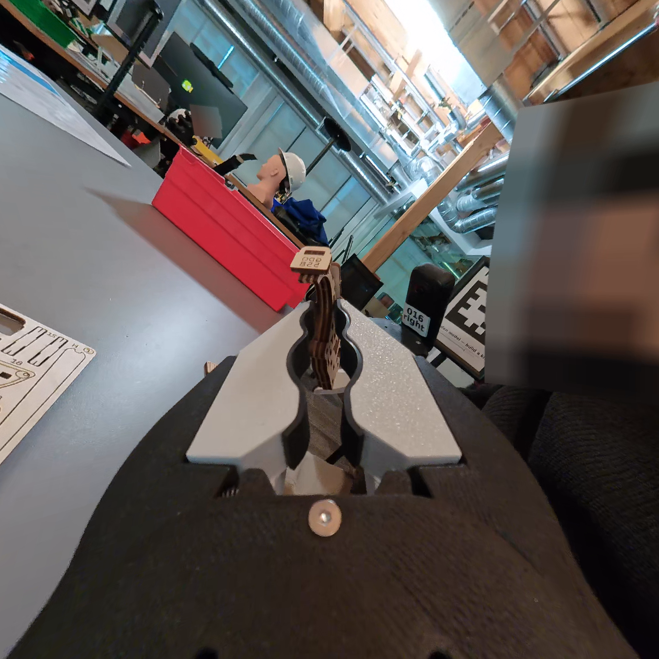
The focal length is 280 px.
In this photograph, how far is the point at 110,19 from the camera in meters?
0.886

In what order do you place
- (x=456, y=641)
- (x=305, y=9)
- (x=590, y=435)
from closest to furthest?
(x=456, y=641), (x=590, y=435), (x=305, y=9)

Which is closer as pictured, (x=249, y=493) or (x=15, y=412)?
(x=249, y=493)

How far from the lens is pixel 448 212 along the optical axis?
12.593ft

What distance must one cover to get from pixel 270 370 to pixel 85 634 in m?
0.060

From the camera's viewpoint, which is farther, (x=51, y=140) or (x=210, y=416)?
(x=51, y=140)

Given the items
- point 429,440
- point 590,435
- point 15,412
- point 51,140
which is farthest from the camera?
point 51,140

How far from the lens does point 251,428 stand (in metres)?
0.070

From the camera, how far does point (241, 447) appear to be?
66 millimetres

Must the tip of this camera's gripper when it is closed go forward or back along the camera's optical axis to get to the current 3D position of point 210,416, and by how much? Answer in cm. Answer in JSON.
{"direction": "back", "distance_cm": 7.9}

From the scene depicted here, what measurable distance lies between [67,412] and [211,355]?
4.80 inches

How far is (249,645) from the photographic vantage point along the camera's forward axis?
1.47 inches

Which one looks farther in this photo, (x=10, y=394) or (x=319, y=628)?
(x=10, y=394)

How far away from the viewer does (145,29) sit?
96.1 centimetres

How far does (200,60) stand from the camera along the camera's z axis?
472.5cm

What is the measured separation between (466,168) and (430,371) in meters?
3.353

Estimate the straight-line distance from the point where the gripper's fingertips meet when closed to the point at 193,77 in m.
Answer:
6.719

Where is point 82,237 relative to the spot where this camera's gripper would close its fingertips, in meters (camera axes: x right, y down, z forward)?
(-0.215, -0.066, 0.088)

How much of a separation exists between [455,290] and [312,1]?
559.7 cm

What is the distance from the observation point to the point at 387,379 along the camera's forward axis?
86mm

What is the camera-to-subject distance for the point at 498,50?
203.8 centimetres

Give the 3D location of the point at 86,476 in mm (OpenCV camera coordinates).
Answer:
(-100, 61, 114)

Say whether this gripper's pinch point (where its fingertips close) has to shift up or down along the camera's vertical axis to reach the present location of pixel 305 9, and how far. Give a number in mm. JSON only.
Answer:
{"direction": "up", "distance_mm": 4193}

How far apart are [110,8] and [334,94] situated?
4.645 m

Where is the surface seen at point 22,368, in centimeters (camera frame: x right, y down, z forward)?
(-13.6, 1.7, 12.2)

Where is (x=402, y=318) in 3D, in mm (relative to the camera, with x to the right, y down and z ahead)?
(90, -14, 341)

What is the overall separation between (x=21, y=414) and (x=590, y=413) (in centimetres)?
36.2
